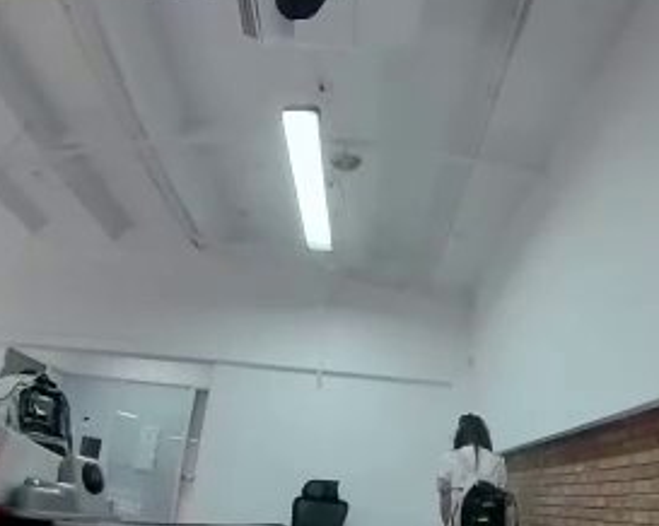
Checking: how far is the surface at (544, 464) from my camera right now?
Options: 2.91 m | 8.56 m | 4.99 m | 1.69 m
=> 1.69 m
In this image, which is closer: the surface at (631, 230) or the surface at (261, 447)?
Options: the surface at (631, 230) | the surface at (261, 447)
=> the surface at (631, 230)
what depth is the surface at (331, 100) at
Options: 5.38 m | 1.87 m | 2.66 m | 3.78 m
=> 2.66 m
